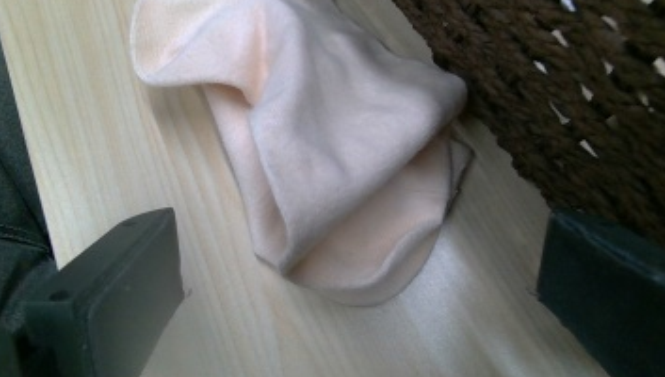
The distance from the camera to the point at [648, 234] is 10.2 cm.
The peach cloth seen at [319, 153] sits 10.8 cm from the camera.
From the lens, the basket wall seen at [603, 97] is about 10.2 cm away.
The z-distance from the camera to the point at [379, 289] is 13.6 cm.
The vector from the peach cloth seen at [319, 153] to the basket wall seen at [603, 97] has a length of 7.2 cm.
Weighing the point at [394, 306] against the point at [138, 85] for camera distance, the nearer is the point at [394, 306].
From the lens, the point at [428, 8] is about 15.5 cm away.
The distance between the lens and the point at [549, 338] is 12.7 cm.
